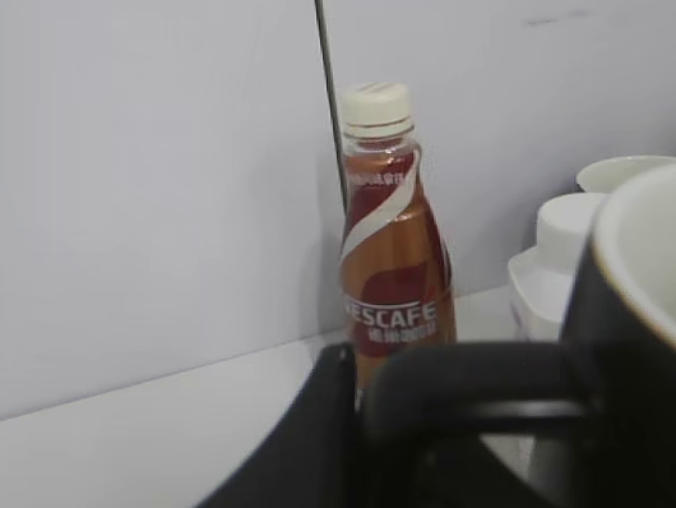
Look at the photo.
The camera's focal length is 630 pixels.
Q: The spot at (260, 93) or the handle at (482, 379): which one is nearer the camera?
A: Looks like the handle at (482, 379).
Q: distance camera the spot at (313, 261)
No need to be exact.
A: The spot at (313, 261) sits about 38 centimeters away.
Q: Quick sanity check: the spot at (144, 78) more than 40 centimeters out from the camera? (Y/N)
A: N.
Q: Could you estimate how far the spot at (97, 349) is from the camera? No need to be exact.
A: I'd estimate 36 centimeters.
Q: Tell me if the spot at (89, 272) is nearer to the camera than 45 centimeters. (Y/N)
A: Y.
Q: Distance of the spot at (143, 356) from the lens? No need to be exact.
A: 37 centimeters, roughly.
